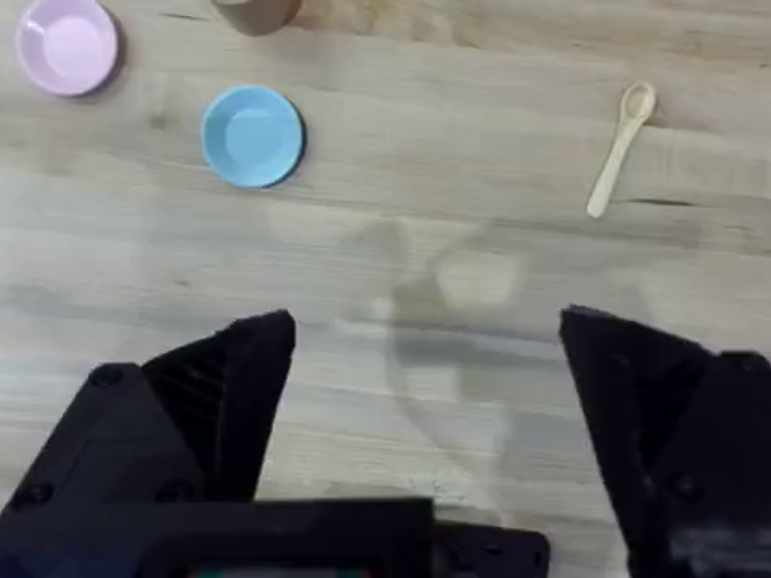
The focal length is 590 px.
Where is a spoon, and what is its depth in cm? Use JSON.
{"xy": [620, 148], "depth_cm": 46.0}
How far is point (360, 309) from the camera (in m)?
0.473
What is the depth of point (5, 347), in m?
0.480
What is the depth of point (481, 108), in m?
0.464
